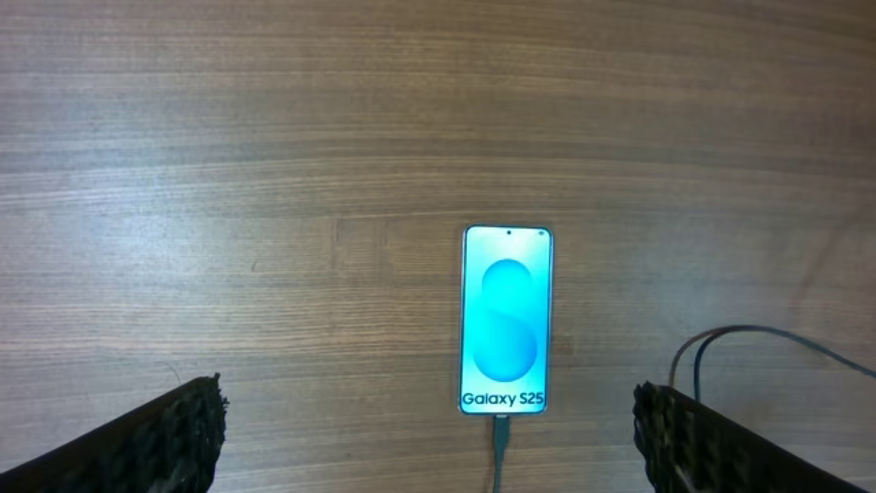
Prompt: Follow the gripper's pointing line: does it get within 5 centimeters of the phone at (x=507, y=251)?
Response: no

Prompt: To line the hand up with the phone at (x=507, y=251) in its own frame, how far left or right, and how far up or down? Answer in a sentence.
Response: The alignment correction needed for the phone at (x=507, y=251) in gripper coordinates is 5.3 centimeters right and 8.3 centimeters down.

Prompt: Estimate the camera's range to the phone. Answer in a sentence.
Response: The estimated depth of the phone from the camera is 34.7 centimeters.

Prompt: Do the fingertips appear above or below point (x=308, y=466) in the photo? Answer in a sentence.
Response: In the photo, the fingertips are above point (x=308, y=466).

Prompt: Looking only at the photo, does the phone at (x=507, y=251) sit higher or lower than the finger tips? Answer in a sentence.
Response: The phone at (x=507, y=251) is higher in the photo.

